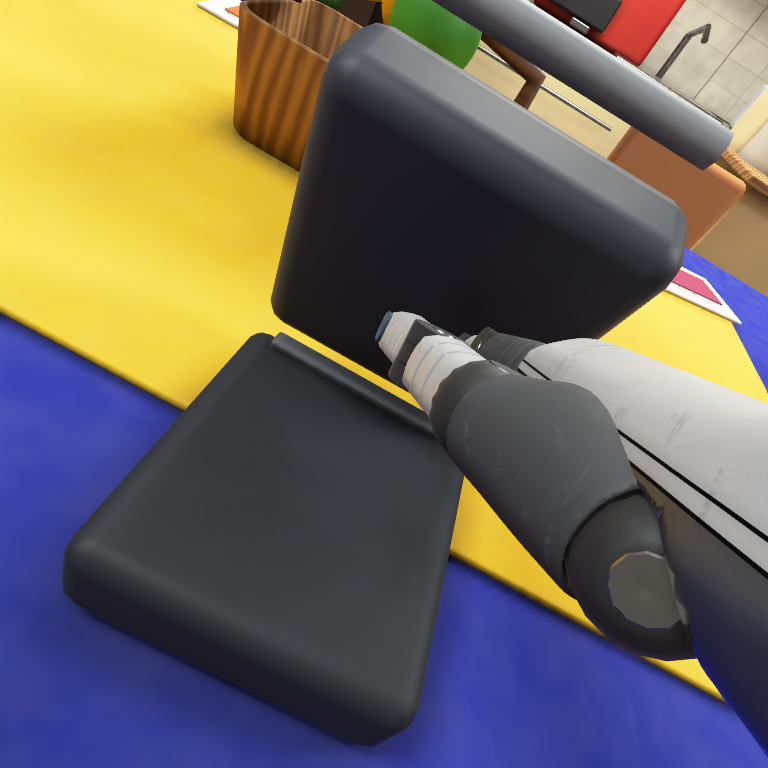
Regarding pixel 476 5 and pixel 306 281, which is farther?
pixel 306 281

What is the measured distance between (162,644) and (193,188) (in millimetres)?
488

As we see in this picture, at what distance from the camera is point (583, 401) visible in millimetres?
118

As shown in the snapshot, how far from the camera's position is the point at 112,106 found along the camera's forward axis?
2.087ft

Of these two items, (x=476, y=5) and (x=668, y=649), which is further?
(x=476, y=5)

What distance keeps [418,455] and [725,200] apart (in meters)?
1.873

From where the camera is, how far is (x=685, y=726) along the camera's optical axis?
40.3 cm

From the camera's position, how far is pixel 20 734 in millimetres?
242

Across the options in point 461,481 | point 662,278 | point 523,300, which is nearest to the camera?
point 662,278

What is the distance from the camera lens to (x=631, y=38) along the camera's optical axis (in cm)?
303.7

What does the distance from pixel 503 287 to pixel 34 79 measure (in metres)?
0.634

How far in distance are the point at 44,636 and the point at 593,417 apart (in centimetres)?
29.6

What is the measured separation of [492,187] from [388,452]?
0.198 metres

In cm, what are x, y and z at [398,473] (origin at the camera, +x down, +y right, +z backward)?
(6.3, 1.0, -36.7)

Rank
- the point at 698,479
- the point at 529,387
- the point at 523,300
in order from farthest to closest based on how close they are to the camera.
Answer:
the point at 523,300, the point at 529,387, the point at 698,479

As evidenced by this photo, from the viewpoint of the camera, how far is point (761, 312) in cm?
136.9

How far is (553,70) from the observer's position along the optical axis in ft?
0.787

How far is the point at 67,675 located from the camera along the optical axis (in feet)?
0.864

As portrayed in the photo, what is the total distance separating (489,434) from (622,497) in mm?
36

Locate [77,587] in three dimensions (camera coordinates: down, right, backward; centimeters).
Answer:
(10.1, -15.2, -26.0)

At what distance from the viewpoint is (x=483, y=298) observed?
11.90 inches

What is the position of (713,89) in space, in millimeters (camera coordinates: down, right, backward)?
(-2066, 2311, -3687)
